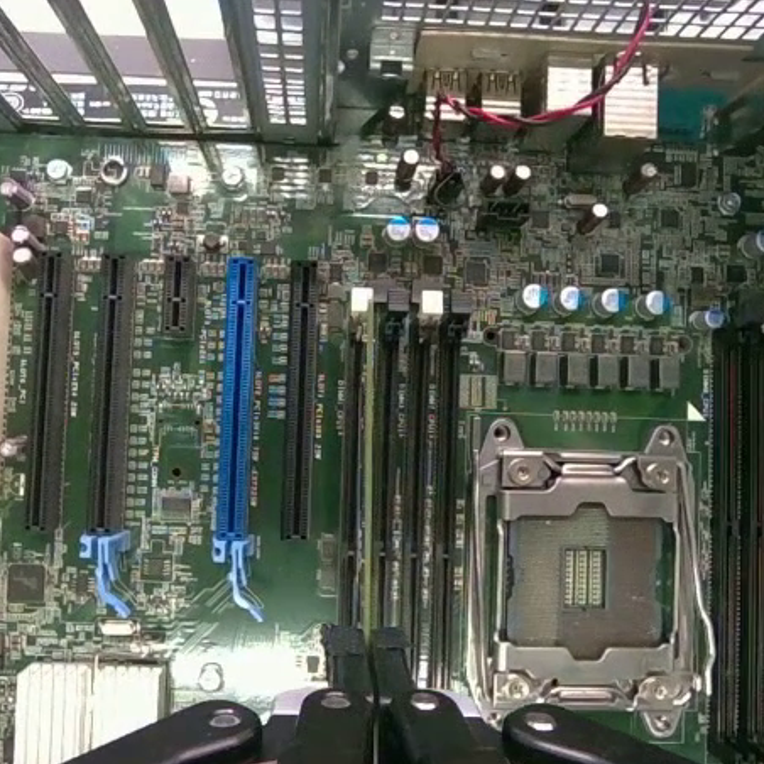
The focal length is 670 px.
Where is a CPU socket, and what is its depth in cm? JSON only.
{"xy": [589, 616], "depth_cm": 22.0}
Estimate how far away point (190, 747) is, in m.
0.083
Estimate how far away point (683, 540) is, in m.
0.223
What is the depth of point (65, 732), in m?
0.207
